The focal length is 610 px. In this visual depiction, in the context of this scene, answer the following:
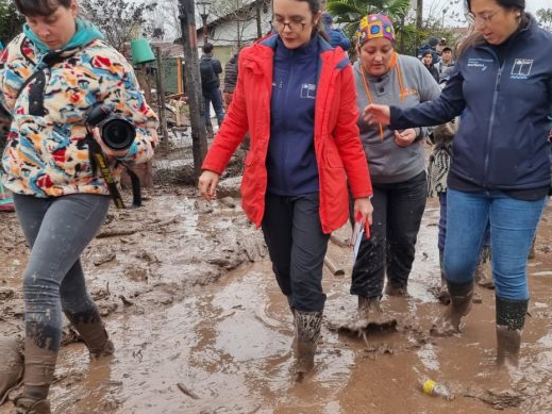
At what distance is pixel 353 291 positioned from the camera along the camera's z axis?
399 cm

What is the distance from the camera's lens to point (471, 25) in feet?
10.6

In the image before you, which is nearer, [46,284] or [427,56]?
[46,284]

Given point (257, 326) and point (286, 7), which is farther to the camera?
point (257, 326)

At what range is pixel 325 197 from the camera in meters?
3.05

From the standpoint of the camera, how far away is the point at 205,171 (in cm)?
327

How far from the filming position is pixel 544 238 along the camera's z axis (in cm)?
602

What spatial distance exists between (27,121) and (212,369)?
1.62 metres

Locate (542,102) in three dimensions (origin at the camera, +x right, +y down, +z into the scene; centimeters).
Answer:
(129, -51, 288)

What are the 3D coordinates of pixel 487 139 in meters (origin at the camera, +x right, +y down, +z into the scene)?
(1.05, -0.33, 2.99)

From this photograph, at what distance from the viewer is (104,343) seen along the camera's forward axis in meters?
3.65

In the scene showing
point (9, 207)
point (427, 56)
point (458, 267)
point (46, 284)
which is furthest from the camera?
point (427, 56)

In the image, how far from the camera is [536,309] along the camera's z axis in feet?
13.7

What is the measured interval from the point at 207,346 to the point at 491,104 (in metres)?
2.19

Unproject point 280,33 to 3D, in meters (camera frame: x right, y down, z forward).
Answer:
(0.03, -0.83, 2.99)

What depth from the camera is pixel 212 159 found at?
10.7 ft

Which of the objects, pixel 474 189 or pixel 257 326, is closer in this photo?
pixel 474 189

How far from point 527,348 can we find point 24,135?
292cm

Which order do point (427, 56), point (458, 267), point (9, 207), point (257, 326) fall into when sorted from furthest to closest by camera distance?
point (427, 56) > point (9, 207) > point (257, 326) > point (458, 267)

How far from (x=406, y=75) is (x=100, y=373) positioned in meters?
2.52

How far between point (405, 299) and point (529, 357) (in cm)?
117

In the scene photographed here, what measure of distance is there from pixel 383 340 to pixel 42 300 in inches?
77.9

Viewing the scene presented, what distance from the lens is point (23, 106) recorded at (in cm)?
284
